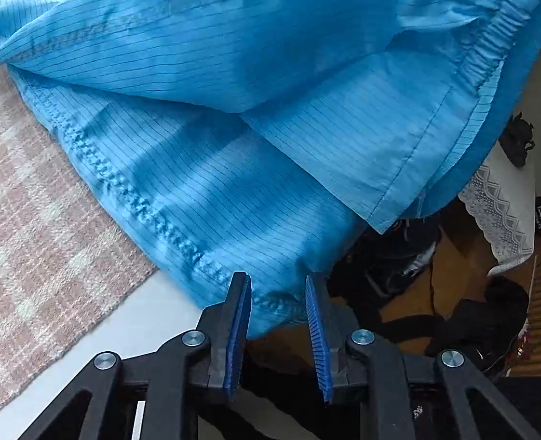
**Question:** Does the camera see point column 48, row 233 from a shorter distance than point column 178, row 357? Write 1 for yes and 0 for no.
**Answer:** 0

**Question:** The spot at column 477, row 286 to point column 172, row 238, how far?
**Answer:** about 1111 millimeters

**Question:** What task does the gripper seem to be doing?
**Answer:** Handling or folding a garment

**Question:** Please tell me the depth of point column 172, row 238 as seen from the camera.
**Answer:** about 152 millimeters

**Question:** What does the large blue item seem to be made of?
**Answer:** Woven fabric

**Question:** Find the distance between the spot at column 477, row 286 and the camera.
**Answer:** about 876 millimeters

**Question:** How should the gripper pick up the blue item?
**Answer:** Pinch its edge gently, without snagging it

